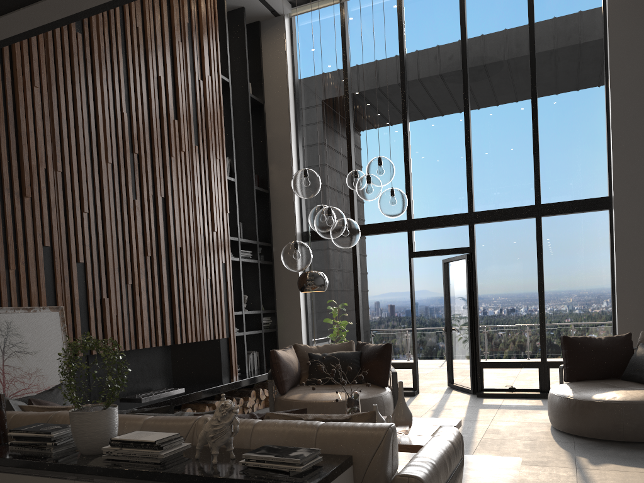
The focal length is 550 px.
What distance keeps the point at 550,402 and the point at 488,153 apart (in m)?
3.72

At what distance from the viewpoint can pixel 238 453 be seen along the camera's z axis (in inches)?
90.8

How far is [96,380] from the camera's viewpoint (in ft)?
18.0

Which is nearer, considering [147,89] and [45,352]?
[45,352]

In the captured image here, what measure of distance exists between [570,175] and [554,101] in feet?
3.21

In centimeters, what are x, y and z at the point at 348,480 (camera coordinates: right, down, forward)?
(11, 96, 212)

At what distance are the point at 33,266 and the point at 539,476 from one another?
429 centimetres

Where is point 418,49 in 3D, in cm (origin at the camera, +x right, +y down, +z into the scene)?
(137, -266, 831)

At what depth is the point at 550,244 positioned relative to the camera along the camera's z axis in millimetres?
7327

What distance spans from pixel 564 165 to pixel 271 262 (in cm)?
429

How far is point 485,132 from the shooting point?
25.6 ft

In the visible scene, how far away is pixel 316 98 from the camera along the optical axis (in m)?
8.89

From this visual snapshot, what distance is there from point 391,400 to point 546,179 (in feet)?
12.1

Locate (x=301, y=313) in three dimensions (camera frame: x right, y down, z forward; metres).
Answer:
(-0.32, 1.10, 8.38)

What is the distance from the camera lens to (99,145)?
5399 millimetres

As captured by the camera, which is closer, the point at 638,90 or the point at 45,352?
the point at 45,352

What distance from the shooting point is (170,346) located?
6.61 metres

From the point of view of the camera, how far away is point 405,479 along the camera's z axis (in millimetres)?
2120

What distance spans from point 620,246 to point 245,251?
4886 mm

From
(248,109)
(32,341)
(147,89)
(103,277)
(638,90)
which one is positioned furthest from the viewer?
(248,109)

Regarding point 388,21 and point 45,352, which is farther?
point 388,21

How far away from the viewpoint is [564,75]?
7.49 meters

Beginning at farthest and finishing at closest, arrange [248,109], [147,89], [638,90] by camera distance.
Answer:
[248,109], [638,90], [147,89]
